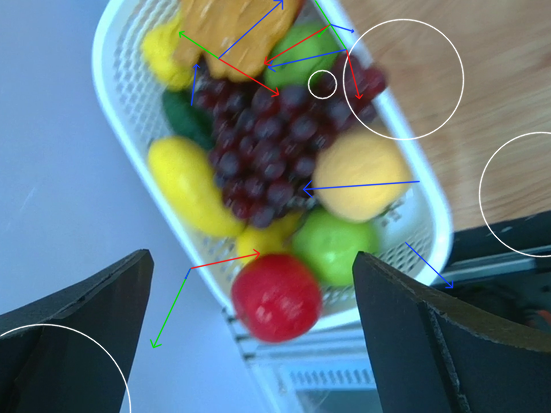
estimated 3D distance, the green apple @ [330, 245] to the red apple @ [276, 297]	6.4 centimetres
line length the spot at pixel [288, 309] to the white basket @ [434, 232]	13.0 centimetres
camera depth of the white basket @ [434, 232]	28.1 centimetres
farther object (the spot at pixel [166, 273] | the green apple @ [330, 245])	the spot at pixel [166, 273]
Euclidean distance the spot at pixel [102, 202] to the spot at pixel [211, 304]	18.6 centimetres
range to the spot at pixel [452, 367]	7.6 centimetres
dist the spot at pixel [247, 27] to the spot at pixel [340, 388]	42.4 centimetres
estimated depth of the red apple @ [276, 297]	31.4 centimetres
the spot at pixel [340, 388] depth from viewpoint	47.0 centimetres
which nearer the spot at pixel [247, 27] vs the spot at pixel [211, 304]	the spot at pixel [247, 27]
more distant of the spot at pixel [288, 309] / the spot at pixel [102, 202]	the spot at pixel [102, 202]
